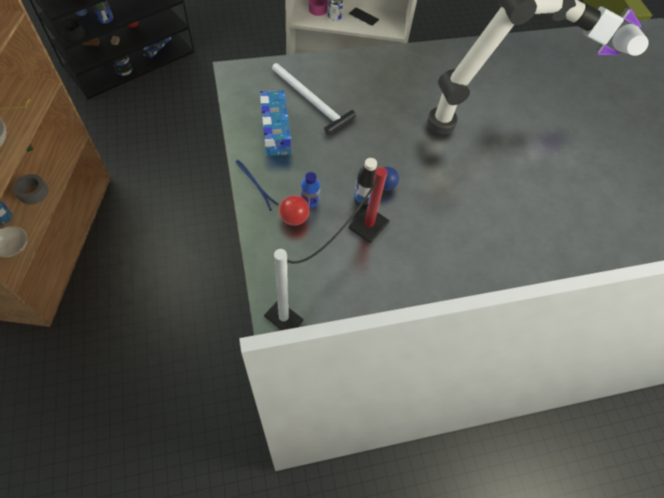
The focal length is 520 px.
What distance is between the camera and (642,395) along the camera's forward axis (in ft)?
6.787

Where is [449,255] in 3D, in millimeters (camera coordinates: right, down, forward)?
(314, 17, 1379)

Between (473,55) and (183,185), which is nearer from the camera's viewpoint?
(473,55)

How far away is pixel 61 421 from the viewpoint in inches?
74.30

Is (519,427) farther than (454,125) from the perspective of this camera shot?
Yes

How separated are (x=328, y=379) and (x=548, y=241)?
829 millimetres

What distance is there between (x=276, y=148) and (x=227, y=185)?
1022mm

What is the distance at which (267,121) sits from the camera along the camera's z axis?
148.2 centimetres

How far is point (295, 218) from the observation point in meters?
1.343

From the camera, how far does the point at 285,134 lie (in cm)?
146.2

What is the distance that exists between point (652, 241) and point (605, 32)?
612mm

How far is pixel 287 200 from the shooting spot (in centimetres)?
134.9

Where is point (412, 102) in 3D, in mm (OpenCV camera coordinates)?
(256, -468, 1649)

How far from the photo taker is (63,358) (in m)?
2.000

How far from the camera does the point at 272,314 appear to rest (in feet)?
4.095

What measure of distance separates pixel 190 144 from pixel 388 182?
1465 mm

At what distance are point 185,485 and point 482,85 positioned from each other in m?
1.704

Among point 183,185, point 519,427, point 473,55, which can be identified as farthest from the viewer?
point 183,185

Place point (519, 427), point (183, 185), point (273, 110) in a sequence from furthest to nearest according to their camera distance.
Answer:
point (183, 185) → point (519, 427) → point (273, 110)

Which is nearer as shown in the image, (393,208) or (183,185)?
(393,208)

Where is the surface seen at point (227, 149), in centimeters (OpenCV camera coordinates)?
(-30.5, -29.0, 150.9)

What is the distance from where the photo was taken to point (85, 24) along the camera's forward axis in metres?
2.469

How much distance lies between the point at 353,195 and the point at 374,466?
1037 mm
